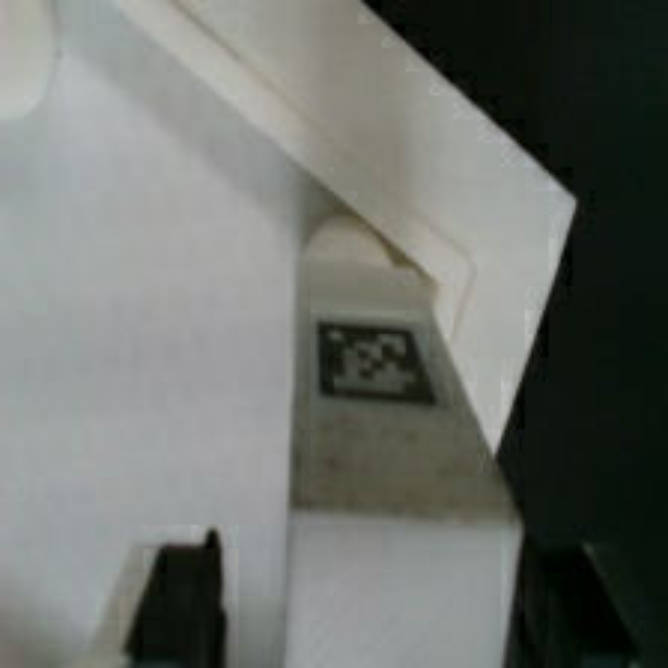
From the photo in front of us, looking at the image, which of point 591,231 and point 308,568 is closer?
point 308,568

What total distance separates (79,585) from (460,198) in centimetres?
15.1

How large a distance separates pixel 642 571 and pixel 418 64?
0.14 meters

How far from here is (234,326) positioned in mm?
157

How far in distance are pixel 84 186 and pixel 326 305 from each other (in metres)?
0.10

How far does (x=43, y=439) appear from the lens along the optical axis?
0.16 meters

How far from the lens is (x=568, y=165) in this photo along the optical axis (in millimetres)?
153

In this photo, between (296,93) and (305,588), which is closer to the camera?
(305,588)

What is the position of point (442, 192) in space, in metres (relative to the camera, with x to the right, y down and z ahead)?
(0.028, -0.021, 0.126)

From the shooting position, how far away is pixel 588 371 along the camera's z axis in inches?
6.45

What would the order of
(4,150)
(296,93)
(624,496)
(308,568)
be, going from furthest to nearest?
(624,496)
(4,150)
(296,93)
(308,568)

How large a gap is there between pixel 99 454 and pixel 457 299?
12.3 centimetres

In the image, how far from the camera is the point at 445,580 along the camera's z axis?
6.4 cm

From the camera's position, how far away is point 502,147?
4.93 inches

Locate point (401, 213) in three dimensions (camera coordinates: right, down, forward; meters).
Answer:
(0.017, -0.018, 0.127)

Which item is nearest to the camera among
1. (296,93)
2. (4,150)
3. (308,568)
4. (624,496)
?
(308,568)

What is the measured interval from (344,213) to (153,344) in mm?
68

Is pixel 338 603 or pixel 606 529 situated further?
pixel 606 529

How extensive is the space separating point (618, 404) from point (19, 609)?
0.714ft

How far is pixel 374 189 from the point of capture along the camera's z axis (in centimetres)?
12.6

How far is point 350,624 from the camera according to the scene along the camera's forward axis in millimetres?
64

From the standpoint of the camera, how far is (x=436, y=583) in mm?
64

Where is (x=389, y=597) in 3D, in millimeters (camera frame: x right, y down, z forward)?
(7, 20, 64)
